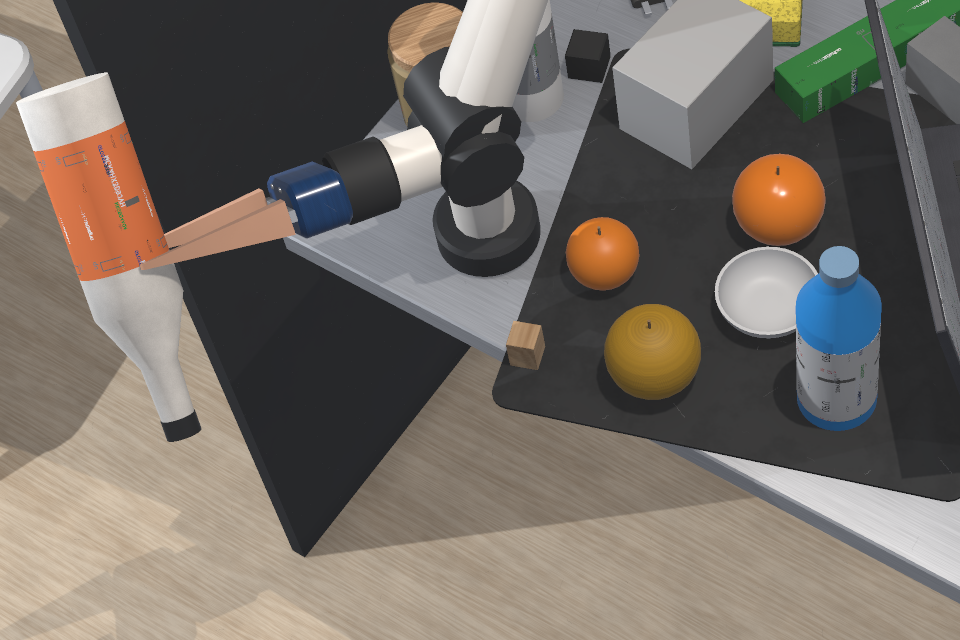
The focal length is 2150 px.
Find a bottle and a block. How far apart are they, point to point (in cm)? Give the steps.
Bottle: at (837, 343), depth ≈ 167.8 cm
Block: at (525, 345), depth ≈ 183.5 cm
Gap in the image plane ≈ 24.0 cm
Depth gap = 183.5 − 167.8 = 15.7 cm
Total distance = √(gap in the image plane² + depth gap²) = √(24.0² + 15.7²) = 28.7 cm
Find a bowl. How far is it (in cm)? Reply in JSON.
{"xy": [762, 290], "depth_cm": 187.1}
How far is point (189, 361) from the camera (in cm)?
290.4
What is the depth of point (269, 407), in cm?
246.7
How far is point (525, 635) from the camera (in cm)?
261.7
